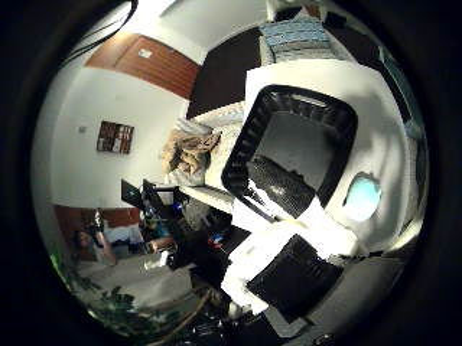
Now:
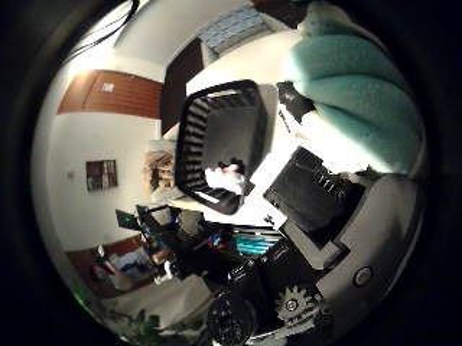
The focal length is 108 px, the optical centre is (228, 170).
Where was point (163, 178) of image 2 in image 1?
[185, 161]
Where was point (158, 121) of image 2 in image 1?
[186, 102]
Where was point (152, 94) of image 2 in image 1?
[187, 73]
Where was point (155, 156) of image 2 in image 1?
[181, 136]
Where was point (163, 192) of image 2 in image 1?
[181, 176]
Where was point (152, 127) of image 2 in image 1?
[179, 105]
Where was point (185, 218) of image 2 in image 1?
[191, 207]
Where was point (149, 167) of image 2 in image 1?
[172, 146]
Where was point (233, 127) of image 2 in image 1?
[301, 137]
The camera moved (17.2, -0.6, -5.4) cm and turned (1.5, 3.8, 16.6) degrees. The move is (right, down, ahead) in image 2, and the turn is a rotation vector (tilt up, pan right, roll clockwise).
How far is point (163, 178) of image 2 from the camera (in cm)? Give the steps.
In image 1: (185, 161)
Lens distortion: too large to triangulate
Estimated depth ≈ 93.0 cm
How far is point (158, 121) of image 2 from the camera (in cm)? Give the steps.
In image 1: (186, 102)
Lens distortion: too large to triangulate
Estimated depth ≈ 234.8 cm
